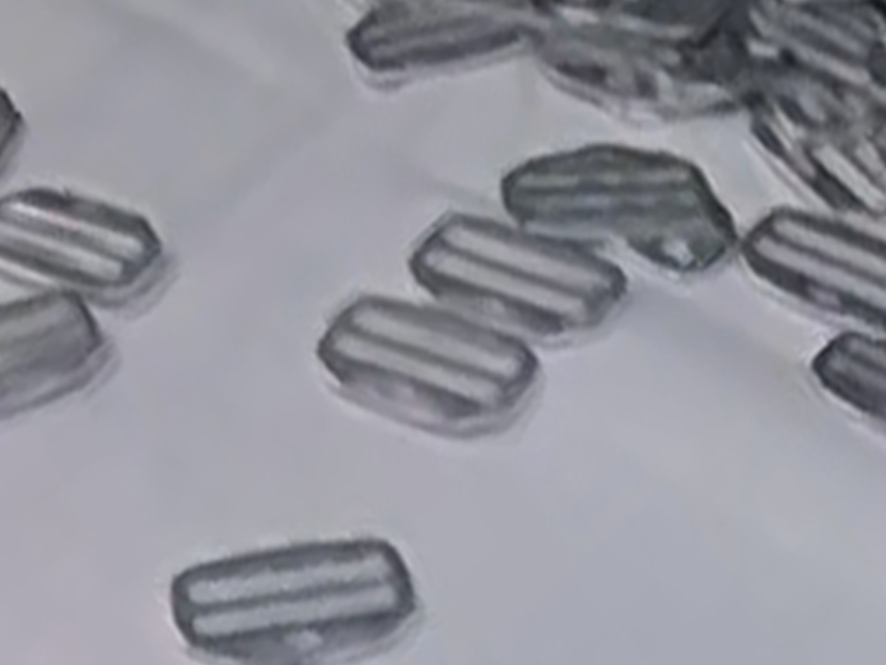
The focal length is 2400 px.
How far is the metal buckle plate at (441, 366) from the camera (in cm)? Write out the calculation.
Opposite edges: (326, 327), (526, 405)
Actual span ≈ 4.5 cm
Span in the image = √((526 − 326)² + (405 − 327)²) = 215 px
Distance = focal length × actual span ÷ span in the image = 2400 × 4.5 ÷ 215 = 50.2 cm
